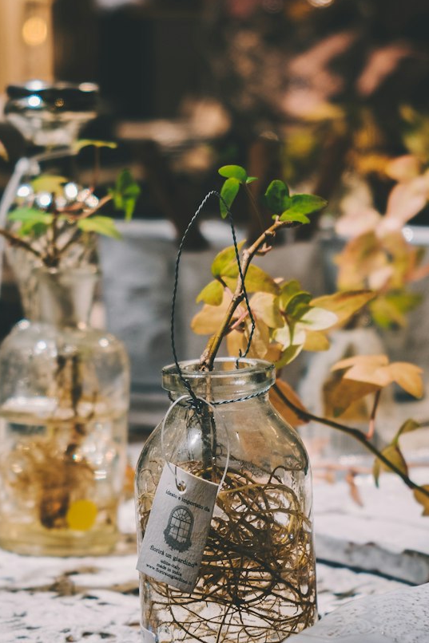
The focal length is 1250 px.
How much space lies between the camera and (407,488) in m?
0.90

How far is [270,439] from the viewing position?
58 centimetres

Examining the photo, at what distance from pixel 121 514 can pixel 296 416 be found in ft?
0.96

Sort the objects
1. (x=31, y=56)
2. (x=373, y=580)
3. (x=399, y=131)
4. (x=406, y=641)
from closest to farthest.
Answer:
(x=406, y=641) → (x=373, y=580) → (x=399, y=131) → (x=31, y=56)

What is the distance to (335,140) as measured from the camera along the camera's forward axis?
1.21 meters

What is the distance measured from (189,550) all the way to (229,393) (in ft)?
0.24

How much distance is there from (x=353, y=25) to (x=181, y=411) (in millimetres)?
2833

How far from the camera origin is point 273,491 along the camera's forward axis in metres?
0.58

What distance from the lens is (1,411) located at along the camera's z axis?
33.6 inches

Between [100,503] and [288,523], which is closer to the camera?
[288,523]

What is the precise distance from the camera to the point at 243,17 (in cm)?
323

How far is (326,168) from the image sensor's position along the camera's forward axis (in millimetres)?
1192

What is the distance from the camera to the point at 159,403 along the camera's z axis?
1.15 m

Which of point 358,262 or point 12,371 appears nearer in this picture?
point 12,371

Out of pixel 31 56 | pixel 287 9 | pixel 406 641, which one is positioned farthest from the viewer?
pixel 31 56

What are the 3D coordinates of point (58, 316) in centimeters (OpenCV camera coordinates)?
(-11, 0, 86)

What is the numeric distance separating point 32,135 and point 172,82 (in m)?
3.08

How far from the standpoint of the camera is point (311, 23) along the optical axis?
3.23 metres

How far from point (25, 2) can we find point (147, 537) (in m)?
3.83

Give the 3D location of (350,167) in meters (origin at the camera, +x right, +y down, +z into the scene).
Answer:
(0.14, -0.16, 1.29)

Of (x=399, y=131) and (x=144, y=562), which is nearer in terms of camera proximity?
(x=144, y=562)

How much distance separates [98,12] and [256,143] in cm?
268

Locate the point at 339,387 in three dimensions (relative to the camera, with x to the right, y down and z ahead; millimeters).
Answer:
(69, 36, 687)
